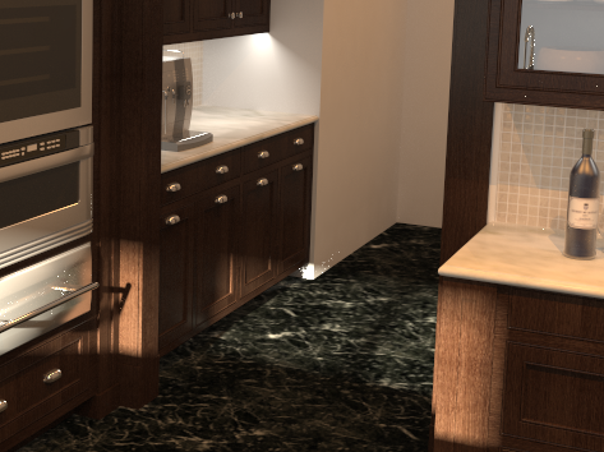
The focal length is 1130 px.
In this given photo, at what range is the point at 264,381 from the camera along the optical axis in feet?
15.6

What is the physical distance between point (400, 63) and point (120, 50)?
3471mm

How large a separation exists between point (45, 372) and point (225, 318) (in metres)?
1.65

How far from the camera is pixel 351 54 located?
6396 millimetres

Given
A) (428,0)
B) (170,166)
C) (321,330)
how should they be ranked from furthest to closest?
1. (428,0)
2. (321,330)
3. (170,166)

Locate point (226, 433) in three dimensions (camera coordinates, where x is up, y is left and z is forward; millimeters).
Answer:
(-761, 280, 4239)

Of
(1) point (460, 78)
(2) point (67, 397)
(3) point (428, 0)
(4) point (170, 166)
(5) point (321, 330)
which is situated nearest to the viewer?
(1) point (460, 78)

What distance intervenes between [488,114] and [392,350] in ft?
5.88

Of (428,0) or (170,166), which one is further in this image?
(428,0)

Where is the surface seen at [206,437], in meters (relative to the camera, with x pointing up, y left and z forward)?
(-0.77, 0.35, 4.20)

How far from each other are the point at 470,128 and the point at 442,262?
470 millimetres

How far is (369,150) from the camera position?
22.7ft

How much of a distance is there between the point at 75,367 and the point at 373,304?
2.08m

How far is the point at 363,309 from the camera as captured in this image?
5.75 m

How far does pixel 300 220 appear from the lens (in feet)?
19.9

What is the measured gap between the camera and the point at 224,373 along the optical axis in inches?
190

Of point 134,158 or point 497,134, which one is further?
point 134,158

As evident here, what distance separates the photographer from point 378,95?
6.95m

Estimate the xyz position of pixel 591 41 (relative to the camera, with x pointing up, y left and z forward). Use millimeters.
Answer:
(529, -831, 3224)

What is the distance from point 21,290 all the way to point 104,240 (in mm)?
542

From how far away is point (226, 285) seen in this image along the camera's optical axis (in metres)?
5.26

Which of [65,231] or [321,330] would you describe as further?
[321,330]

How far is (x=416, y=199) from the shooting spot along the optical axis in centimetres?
756
